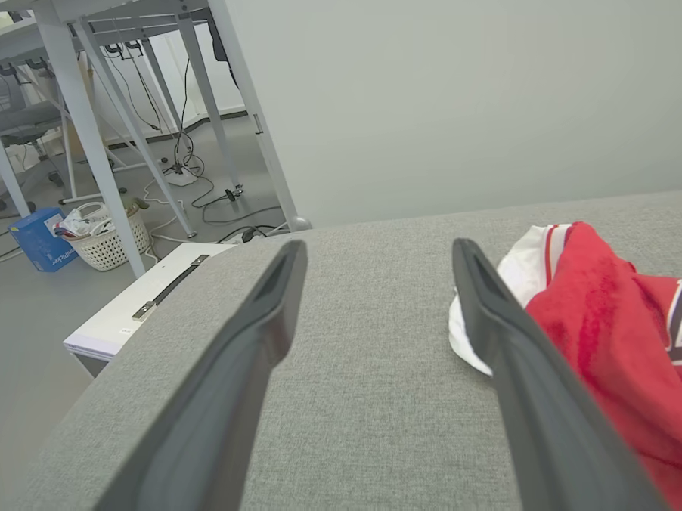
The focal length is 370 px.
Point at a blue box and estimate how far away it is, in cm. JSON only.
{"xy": [50, 252], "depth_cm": 130.0}
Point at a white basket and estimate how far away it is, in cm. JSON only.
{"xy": [100, 251], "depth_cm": 120.6}
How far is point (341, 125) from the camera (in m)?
0.623
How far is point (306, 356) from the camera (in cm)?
27.3
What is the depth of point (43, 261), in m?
1.302
